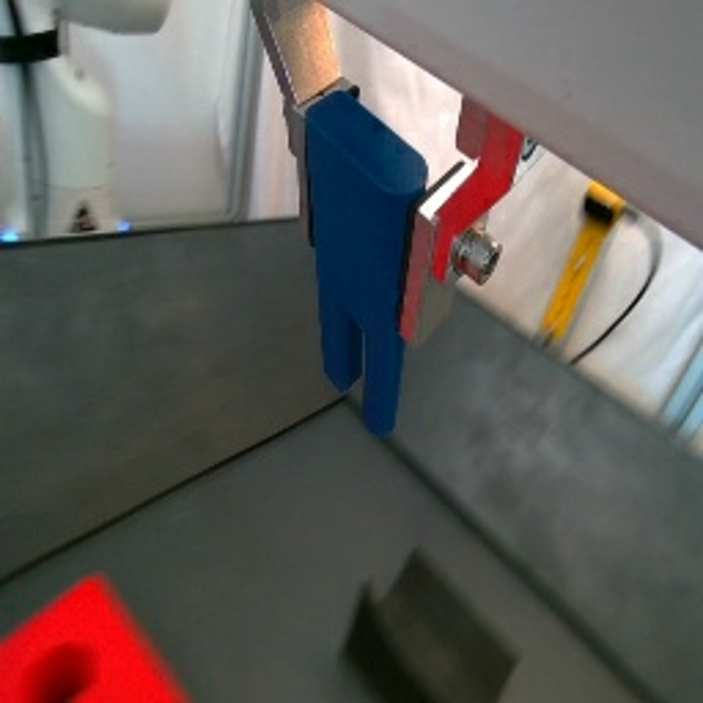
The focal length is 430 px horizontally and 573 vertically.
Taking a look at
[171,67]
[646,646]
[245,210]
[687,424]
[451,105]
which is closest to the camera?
[646,646]

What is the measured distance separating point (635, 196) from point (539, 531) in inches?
20.19

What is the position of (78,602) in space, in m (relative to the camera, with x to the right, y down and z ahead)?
(-0.192, 0.136, 0.309)

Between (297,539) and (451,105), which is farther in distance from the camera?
(451,105)

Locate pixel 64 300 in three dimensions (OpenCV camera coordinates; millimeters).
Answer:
(-267, -38, 408)

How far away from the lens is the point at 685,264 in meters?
0.546

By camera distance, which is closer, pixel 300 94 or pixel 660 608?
pixel 300 94

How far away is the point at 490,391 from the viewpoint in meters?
0.583

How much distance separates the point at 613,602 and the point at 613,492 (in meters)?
0.091

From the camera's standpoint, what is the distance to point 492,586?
48.6 centimetres

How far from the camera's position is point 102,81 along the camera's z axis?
85.7cm

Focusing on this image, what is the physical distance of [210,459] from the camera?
0.486 meters

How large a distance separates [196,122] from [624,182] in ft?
3.568

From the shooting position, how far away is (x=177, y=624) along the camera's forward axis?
36.8cm

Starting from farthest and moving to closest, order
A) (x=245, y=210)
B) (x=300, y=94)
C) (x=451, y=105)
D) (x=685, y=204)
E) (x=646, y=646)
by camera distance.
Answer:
1. (x=245, y=210)
2. (x=451, y=105)
3. (x=646, y=646)
4. (x=300, y=94)
5. (x=685, y=204)

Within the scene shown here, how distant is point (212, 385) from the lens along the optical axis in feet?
1.641

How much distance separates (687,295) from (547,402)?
0.206 m

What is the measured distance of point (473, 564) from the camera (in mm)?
501

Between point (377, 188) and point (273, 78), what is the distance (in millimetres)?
954

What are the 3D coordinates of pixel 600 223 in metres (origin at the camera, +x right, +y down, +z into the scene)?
(0.335, -0.128, 0.556)

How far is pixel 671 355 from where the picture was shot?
22.31 inches

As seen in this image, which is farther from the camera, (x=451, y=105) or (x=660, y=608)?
(x=451, y=105)

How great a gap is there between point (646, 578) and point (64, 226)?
0.765m
